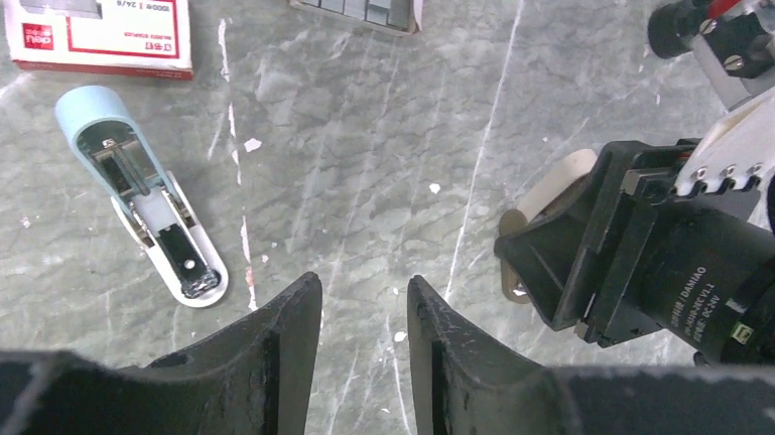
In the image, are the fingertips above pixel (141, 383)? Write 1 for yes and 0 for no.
1.
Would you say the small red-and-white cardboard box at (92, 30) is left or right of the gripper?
Left.
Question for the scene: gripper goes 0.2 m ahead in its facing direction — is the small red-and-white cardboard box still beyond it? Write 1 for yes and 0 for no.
0
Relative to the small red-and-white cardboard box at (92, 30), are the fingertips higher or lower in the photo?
Lower.
